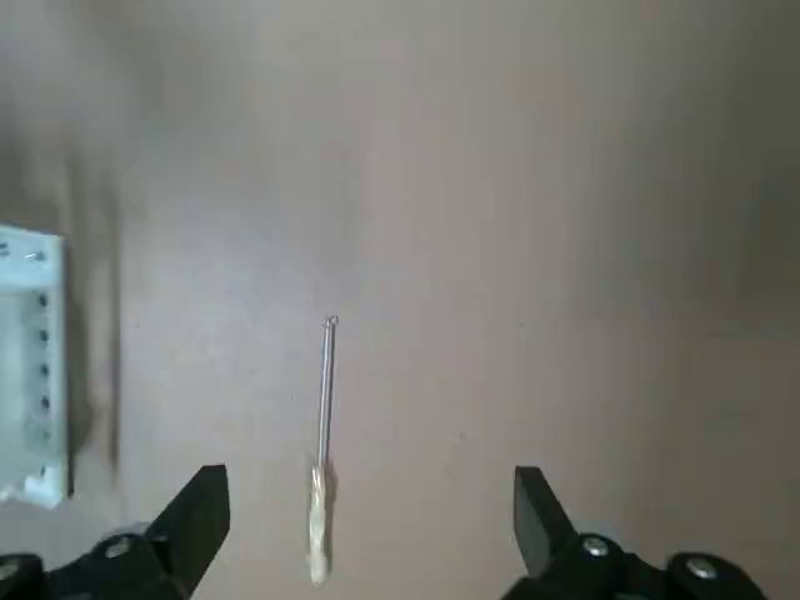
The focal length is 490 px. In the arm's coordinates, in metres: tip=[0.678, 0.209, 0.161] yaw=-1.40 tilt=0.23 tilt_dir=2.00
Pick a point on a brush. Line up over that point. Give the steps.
Brush: pixel (323, 463)
Going straight down, the gripper lands at: (440, 350)
Offset right in the image: about -0.081 m
Offset up in the image: about -0.085 m
Image right, in the arm's axes = (cos(yaw), sin(yaw)) = (cos(-1.40), sin(-1.40)) = (0.170, -0.985)
Image up, in the arm's axes = (-sin(yaw), cos(yaw)) = (0.985, 0.170)
Move = offset right * image right + offset up * image up = -0.081 * (0.170, -0.985) + (-0.085) * (0.985, 0.170) = (-0.097, 0.065) m
Target = tip + move = (0.678, 0.209) + (-0.097, 0.065) = (0.581, 0.274) m
Distance to move = sqrt((-0.097)^2 + 0.065^2) = 0.117 m
Lined up already (within 0.02 m)? 0.117 >= 0.02, so no
